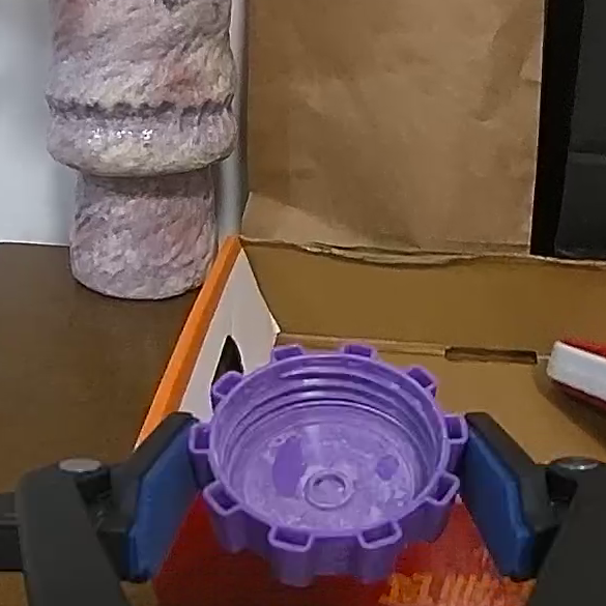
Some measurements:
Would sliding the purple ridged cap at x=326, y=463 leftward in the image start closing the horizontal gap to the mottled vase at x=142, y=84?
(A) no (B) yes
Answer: B
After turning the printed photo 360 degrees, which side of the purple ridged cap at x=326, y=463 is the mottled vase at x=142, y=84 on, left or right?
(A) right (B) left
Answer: B
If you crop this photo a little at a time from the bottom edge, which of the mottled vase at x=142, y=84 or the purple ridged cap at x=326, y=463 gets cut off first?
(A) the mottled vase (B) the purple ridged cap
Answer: B
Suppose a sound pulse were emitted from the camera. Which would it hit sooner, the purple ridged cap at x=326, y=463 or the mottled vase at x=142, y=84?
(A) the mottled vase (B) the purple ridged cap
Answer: B
